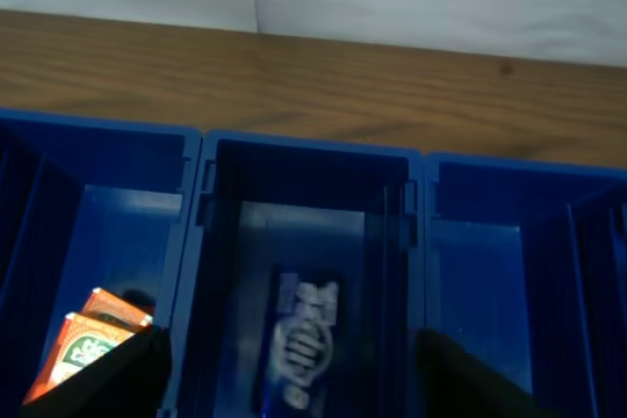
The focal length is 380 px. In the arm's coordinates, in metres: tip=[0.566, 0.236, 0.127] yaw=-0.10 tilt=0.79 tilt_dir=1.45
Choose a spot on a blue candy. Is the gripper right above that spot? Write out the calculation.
Blue candy: at (301, 319)
Spot straight below the gripper: (292, 328)
Error right in the picture ≈ 0.005 m
Error up in the picture ≈ 0.004 m
Picture right, in the arm's axes = (cos(yaw), sin(yaw)) = (cos(-0.10), sin(-0.10)) = (0.995, -0.100)
Picture up, in the arm's axes = (-sin(yaw), cos(yaw)) = (0.100, 0.995)
Move = error right * picture right + error up * picture up = 0.005 * (0.995, -0.100) + 0.004 * (0.100, 0.995) = (0.005, 0.003) m
Target = tip + move = (0.566, 0.236) + (0.005, 0.003) = (0.571, 0.239) m
Length of the move = sqrt(0.005^2 + 0.003^2) = 0.006 m
Lined up (within 0.02 m)? 0.006 < 0.02, so yes
